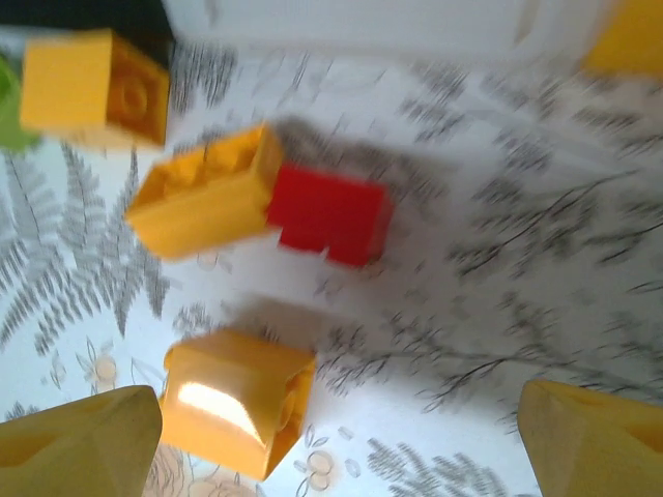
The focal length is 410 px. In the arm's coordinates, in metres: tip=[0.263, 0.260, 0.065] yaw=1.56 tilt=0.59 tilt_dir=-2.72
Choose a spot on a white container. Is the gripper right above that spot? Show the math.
White container: at (500, 33)
Spot straight below the gripper: (376, 362)
Offset right in the image ≈ 0.042 m
Offset up in the image ≈ 0.090 m
Image right, in the arm's axes = (cos(yaw), sin(yaw)) = (cos(1.56), sin(1.56)) = (0.011, 1.000)
Image up, in the arm's axes = (-sin(yaw), cos(yaw)) = (-1.000, 0.011)
Move = offset right * image right + offset up * image up = 0.042 * (0.011, 1.000) + 0.090 * (-1.000, 0.011) = (-0.090, 0.043) m
Target = tip + move = (0.263, 0.260) + (-0.090, 0.043) = (0.173, 0.303) m
Length of the move = sqrt((-0.090)^2 + 0.043^2) = 0.100 m
Lined up (within 0.02 m)? 0.100 >= 0.02, so no
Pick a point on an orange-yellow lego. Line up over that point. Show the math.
Orange-yellow lego: at (201, 201)
Spot straight below the gripper: (376, 362)
Offset right in the image ≈ -0.045 m
Offset up in the image ≈ 0.054 m
Image right, in the arm's axes = (cos(yaw), sin(yaw)) = (cos(1.56), sin(1.56)) = (0.011, 1.000)
Image up, in the arm's axes = (-sin(yaw), cos(yaw)) = (-1.000, 0.011)
Move = offset right * image right + offset up * image up = -0.045 * (0.011, 1.000) + 0.054 * (-1.000, 0.011) = (-0.054, -0.044) m
Target = tip + move = (0.263, 0.260) + (-0.054, -0.044) = (0.209, 0.216) m
Length of the move = sqrt((-0.054)^2 + (-0.044)^2) = 0.070 m
Lined up before moving (within 0.02 m)? 0.070 >= 0.02, so no
